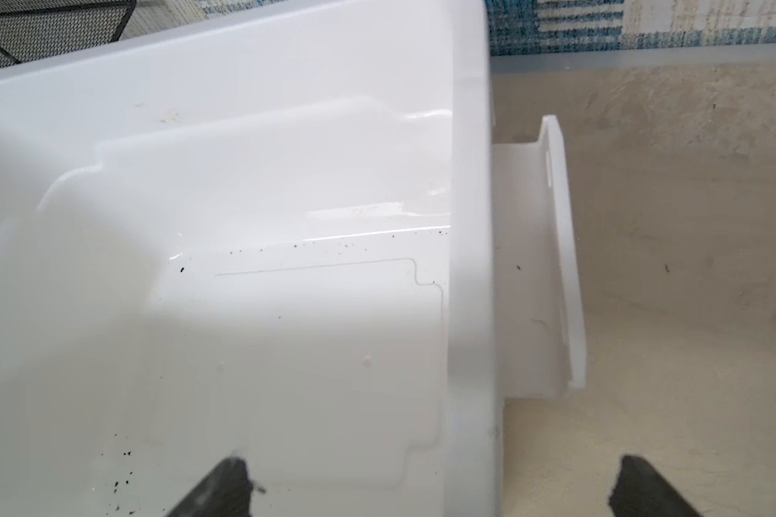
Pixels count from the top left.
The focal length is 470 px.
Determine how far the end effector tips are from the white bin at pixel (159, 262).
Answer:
38.1 centimeters.
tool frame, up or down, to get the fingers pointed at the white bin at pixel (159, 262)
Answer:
Down.
